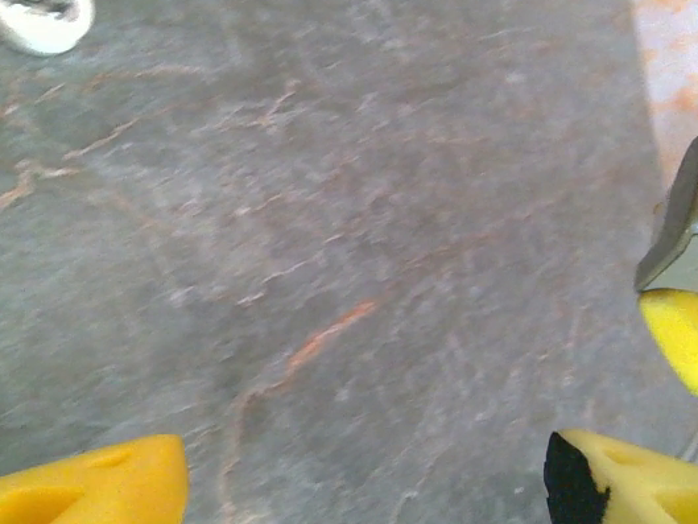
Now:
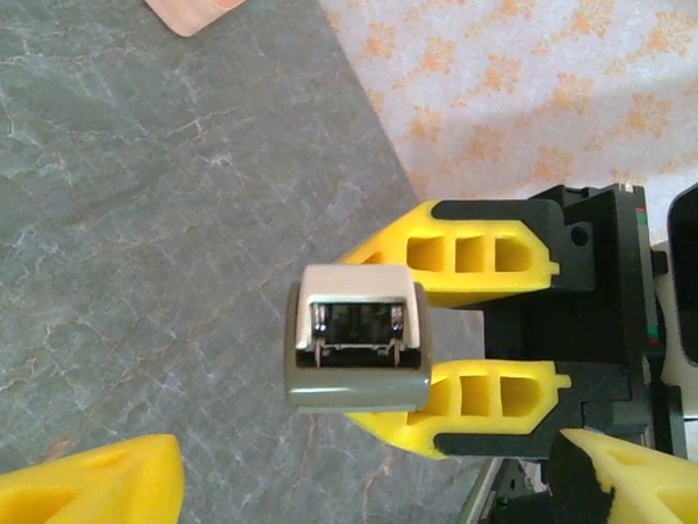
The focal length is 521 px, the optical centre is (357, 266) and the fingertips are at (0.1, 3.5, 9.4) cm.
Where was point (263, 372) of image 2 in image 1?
[511, 303]
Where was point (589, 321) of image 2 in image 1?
out of view
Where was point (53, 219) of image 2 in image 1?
[389, 93]
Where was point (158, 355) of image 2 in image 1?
[440, 253]
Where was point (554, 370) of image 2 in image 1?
out of view
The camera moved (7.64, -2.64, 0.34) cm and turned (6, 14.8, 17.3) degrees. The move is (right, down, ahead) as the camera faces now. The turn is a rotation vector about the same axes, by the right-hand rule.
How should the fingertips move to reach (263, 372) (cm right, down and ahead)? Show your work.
In image 1: (511, 303)
Lens distortion: small
Corrected for the turn = (511, 303) rotated by (-6, -14.8, -17.3) degrees = (387, 329)
Disparity in x = 387 − 263 = 124 px
Pixels from centre = 387 − 357 = 30 px
Depth = (focal length × move right − pixels from centre × move ahead) ÷ disparity = (521 × 7.64 − 30 × 0.34) ÷ 124 = (3980.44 − 10.2) ÷ 124 = 3970.24 ÷ 124 = 32.0 cm
Right of the camera = (x − centre x) × depth ÷ focal length = (263 − 357) × 32.0 ÷ 521 = -5.8 cm
Down from the camera = (y − centre y) × depth ÷ focal length = (372 − 266) × 32.0 ÷ 521 = 6.5 cm
From the fingertips = (right, down, depth) − fingertips = (-5.8, 6.5, 32.0) − (0.1, 3.5, 9.4) = (-5.9, 3.0, 22.6) cm
Is that point where the fingertips would close? no
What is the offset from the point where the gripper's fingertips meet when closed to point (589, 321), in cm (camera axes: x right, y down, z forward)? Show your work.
In image 1: out of view, so can't triangulate
Depth by eye ≈ 15.7 cm
Right of the camera = (x − centre x) × depth ÷ focal length = (589 − 357) × 15.7 ÷ 521 = 7.0 cm
Down from the camera = (y − centre y) × depth ÷ focal length = (321 − 266) × 15.7 ÷ 521 = 1.7 cm
From the fingertips = (right, down, depth) − fingertips = (7.0, 1.7, 15.7) − (0.1, 3.5, 9.4) = (6.9, -1.8, 6.3) cm
Is that point where the fingertips would close? no
